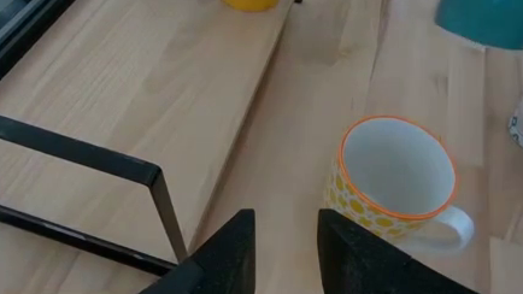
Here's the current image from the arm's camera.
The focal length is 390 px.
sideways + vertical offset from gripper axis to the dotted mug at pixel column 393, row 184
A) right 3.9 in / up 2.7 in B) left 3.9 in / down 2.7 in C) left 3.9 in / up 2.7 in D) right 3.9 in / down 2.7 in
D
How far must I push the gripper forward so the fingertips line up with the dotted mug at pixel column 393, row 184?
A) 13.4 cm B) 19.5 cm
B
